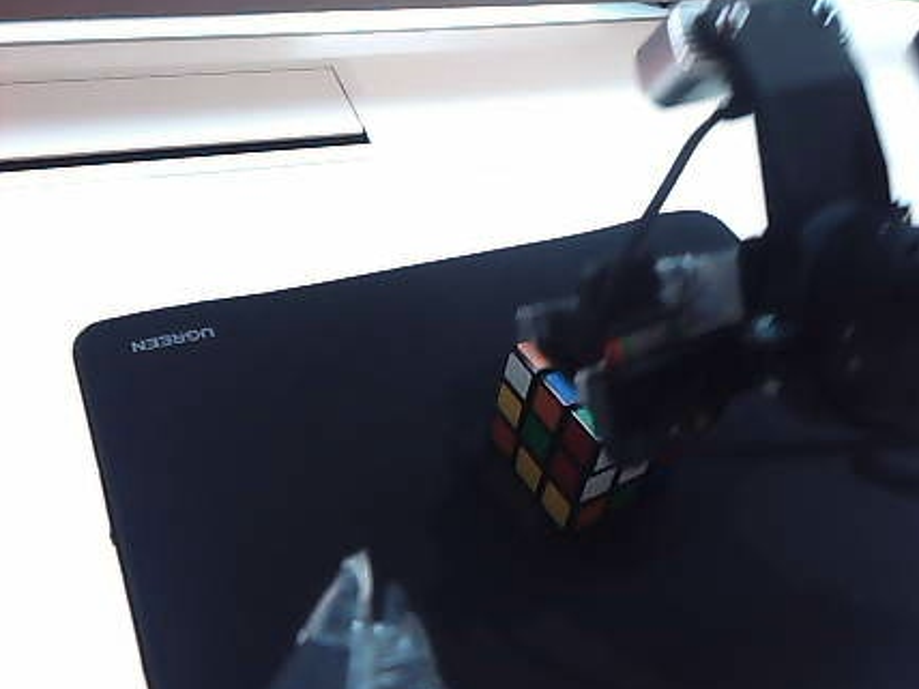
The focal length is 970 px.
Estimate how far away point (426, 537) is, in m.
0.378
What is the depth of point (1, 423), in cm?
39.6
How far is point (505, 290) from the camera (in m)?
0.500
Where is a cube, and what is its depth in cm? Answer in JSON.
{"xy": [544, 432], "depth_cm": 38.2}
